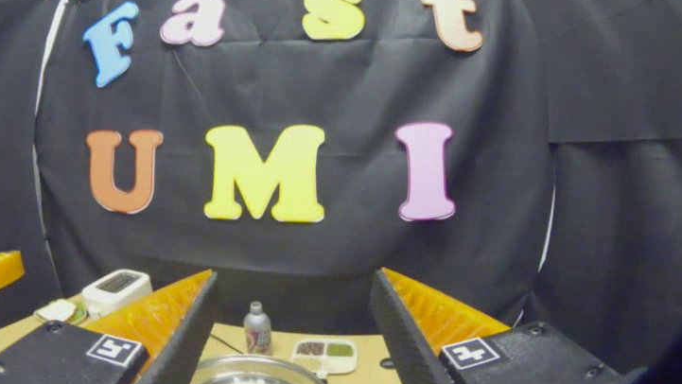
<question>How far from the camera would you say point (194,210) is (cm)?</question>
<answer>81.3 centimetres</answer>
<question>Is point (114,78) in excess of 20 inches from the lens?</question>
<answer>yes</answer>
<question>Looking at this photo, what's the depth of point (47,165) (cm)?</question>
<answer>73.0 centimetres</answer>
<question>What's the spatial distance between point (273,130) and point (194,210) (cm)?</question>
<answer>35.6 centimetres</answer>
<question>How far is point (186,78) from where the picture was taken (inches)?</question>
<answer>30.9 inches</answer>
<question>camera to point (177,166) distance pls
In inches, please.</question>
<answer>31.5 inches</answer>
